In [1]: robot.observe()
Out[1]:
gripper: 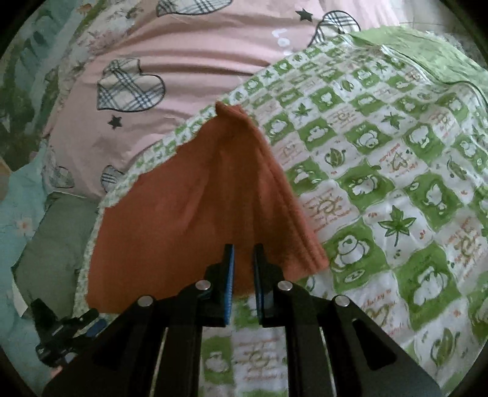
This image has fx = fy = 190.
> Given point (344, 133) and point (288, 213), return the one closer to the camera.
Point (288, 213)
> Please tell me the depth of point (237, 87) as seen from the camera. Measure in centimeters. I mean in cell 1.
37.7 cm
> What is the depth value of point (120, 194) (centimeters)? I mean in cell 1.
48.7 cm
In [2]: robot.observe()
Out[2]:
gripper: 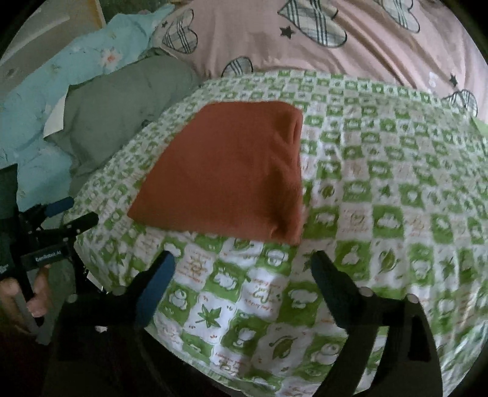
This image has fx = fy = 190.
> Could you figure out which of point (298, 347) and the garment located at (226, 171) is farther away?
The garment located at (226, 171)
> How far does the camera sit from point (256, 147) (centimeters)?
25.2 cm
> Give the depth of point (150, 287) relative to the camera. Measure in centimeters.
8.0 cm
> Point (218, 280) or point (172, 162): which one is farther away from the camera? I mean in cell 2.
Point (172, 162)
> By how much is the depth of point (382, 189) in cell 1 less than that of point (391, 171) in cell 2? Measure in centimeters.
8.9 cm
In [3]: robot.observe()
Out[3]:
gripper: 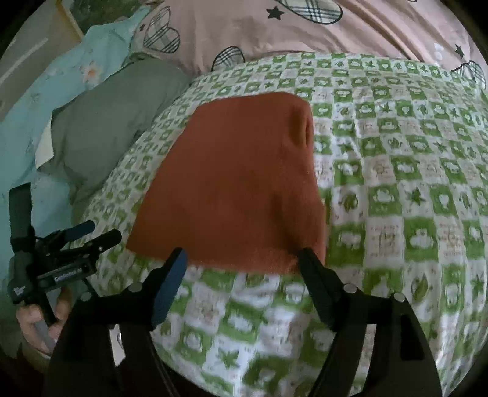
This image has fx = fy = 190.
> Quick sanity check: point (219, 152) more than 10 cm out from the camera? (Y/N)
Y
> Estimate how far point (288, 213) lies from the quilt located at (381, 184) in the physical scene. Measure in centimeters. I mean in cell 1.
8.4 cm
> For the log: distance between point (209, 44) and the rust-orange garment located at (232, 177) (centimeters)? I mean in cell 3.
52.1 cm
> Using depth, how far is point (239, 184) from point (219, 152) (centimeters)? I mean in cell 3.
6.7 cm
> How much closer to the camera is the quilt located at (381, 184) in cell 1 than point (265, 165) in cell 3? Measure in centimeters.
7.6 cm
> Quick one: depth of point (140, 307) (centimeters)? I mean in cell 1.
6.1 cm
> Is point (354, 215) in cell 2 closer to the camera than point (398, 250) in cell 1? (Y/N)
N
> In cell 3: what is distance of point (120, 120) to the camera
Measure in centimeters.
43.3 cm
